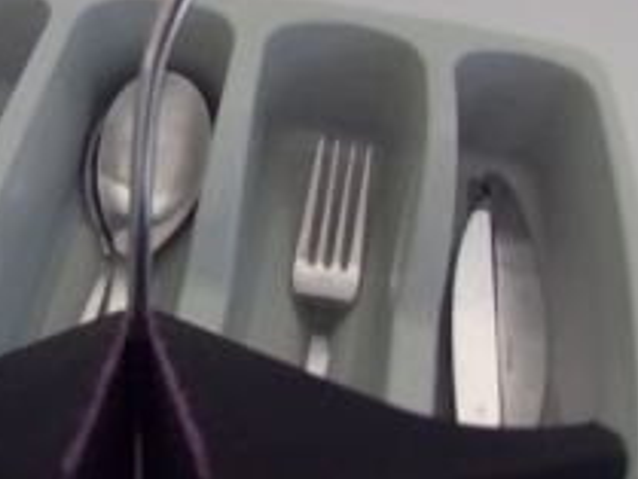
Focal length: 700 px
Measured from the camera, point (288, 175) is 0.258 m away.
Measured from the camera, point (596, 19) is 0.352 m away.
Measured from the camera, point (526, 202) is 0.267 m away.
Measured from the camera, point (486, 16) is 0.336 m away.
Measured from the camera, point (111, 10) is 0.224 m away.
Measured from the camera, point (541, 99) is 0.246 m away.
